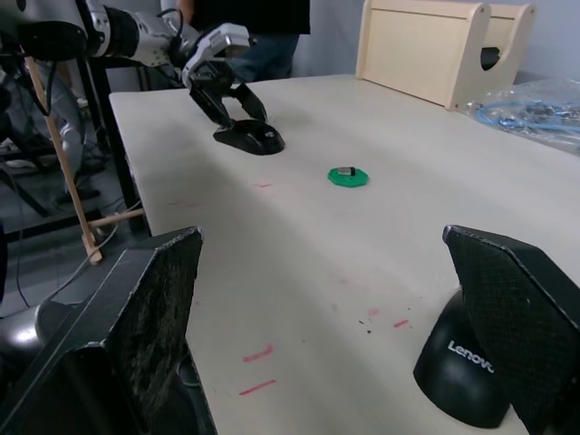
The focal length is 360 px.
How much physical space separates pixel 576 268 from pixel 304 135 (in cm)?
37.1

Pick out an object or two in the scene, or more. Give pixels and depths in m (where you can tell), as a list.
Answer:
- cover (468,366): 0.190 m
- person (253,37)

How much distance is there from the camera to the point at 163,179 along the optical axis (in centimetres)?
41.2

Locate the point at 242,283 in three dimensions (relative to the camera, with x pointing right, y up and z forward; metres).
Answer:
(-0.036, -0.053, 0.271)

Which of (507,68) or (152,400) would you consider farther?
(507,68)

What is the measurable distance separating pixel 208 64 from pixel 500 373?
1.629 ft

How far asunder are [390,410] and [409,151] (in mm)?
378

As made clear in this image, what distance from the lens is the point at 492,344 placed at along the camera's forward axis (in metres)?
0.080

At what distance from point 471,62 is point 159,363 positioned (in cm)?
72.8

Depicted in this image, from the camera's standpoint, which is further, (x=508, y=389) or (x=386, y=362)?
(x=386, y=362)

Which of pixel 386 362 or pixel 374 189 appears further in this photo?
pixel 374 189

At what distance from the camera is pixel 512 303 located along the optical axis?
0.072 meters

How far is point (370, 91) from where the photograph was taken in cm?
78.7

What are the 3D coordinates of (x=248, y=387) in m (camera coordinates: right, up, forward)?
(-0.023, -0.098, 0.200)

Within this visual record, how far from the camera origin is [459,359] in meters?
0.194

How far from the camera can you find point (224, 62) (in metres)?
0.497

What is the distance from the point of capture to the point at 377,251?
307 millimetres

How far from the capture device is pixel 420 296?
0.263m
